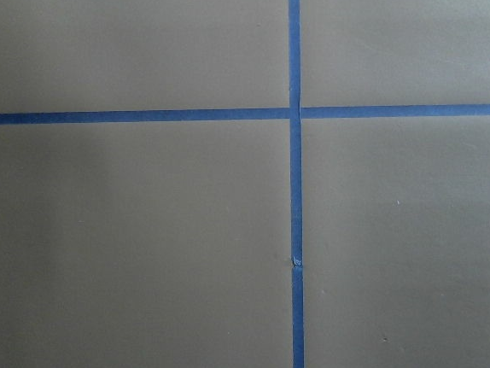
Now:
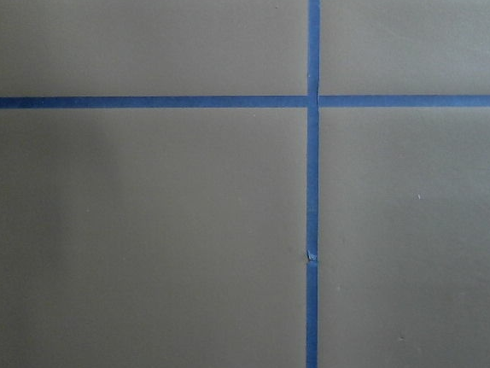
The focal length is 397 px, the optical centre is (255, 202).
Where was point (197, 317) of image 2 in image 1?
[187, 322]
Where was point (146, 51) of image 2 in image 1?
[135, 68]
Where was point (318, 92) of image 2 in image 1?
[300, 104]
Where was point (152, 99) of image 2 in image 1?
[141, 113]
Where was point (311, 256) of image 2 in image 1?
[296, 261]
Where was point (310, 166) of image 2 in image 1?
[293, 174]
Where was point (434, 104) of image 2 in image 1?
[410, 114]
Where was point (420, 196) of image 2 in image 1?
[399, 202]
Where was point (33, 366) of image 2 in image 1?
out of view
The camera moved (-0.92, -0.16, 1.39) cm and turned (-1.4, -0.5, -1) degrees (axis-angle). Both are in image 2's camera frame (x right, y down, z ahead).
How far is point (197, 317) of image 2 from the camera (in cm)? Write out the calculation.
In image 1: (187, 322)
Lens distortion: small
Without the rotation = (187, 322) rotated by (1.4, 0.5, 1) degrees = (189, 310)
Disparity in x = 189 − 197 = -8 px, too small to triangulate
Depth ≈ 34.6 cm
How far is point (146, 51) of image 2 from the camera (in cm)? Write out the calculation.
In image 1: (135, 68)
Lens distortion: small
Without the rotation = (135, 68) rotated by (1.4, 0.5, 1) degrees = (140, 55)
Disparity in x = 140 − 146 = -6 px, too small to triangulate
Depth ≈ 33.8 cm
